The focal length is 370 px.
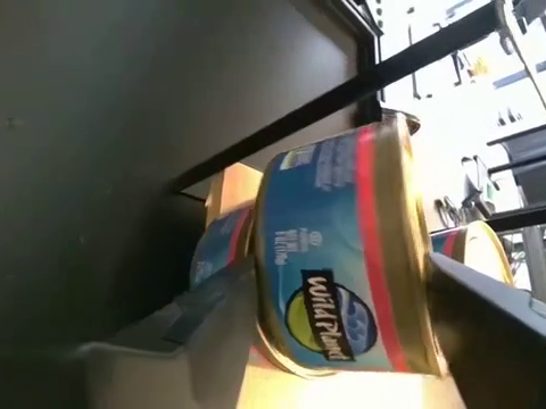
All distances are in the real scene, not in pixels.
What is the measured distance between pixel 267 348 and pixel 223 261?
36 mm

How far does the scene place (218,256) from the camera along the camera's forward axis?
5.73 inches

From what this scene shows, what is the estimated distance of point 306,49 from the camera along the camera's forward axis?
34.9 cm

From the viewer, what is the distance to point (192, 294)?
79mm

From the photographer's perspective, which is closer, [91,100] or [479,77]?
[91,100]

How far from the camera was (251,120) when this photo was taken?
275 mm

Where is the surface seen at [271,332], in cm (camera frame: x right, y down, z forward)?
(0.0, 3.9, 11.4)

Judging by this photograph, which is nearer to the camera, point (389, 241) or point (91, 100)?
point (389, 241)

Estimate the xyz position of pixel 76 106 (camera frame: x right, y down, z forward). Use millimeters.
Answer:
(-96, -48, 193)

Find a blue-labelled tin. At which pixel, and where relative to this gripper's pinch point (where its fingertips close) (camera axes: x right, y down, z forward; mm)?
(338, 261), offset (-5, -4, -11)

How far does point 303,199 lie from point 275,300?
1.18 inches

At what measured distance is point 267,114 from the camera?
0.950ft

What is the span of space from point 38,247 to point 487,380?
17.3cm

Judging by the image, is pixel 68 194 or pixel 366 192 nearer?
pixel 366 192

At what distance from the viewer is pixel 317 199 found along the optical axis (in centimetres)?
10.1

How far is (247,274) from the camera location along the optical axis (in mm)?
90

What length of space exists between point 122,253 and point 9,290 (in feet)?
0.15

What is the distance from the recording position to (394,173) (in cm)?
9.3
